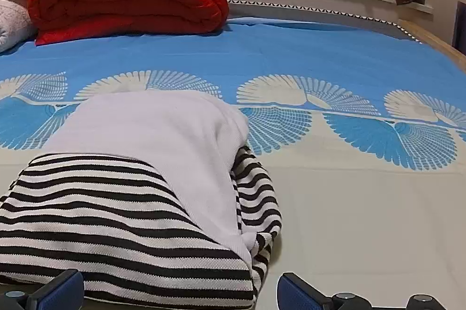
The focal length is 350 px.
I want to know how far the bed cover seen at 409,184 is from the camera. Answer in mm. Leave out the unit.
407
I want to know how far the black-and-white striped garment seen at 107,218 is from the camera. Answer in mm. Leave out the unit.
281
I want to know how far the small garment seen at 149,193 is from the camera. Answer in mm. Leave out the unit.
296
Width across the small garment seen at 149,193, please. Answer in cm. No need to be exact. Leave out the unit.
26
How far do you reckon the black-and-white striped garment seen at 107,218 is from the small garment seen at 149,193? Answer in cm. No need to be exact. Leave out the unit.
4
